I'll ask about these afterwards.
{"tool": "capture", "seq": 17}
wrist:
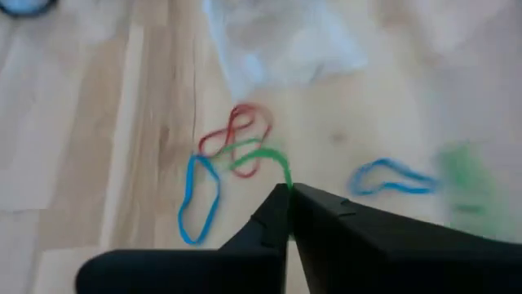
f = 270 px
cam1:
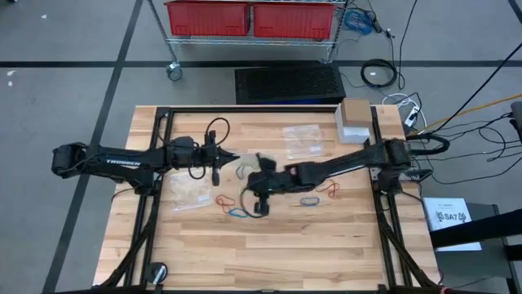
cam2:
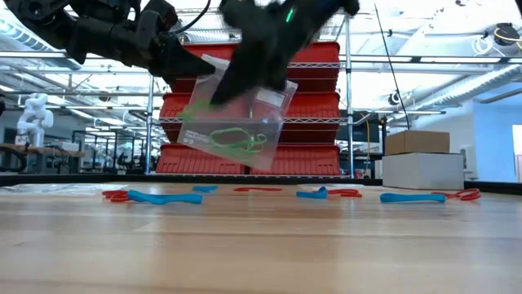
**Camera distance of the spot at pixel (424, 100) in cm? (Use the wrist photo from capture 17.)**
28.7

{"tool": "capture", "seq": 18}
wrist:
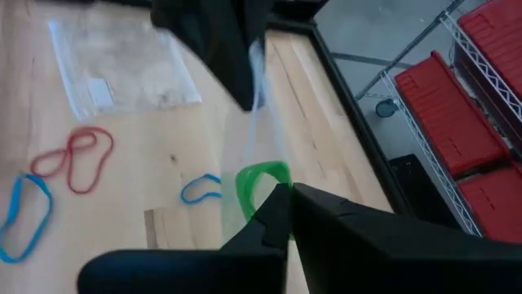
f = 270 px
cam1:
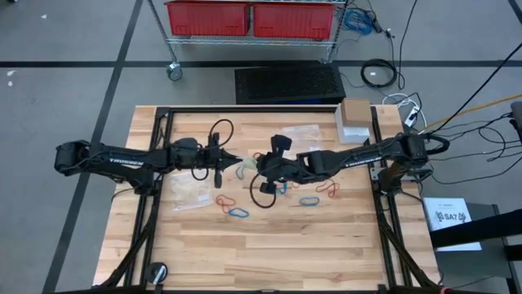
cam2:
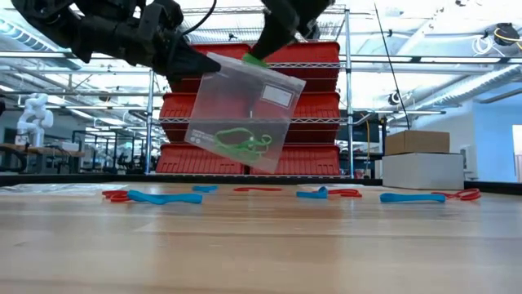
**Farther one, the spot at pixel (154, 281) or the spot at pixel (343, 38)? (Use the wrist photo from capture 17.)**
spot at pixel (343, 38)

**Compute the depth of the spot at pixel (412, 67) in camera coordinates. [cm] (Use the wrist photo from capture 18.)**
128.4

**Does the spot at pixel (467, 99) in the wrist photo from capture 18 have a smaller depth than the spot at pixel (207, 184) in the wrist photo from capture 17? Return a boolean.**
false

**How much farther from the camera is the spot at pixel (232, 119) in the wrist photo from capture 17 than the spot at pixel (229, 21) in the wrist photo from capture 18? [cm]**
13.8

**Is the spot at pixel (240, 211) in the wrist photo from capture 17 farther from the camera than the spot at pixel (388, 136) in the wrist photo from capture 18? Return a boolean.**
false

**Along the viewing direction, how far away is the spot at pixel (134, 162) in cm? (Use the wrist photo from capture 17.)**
24.6

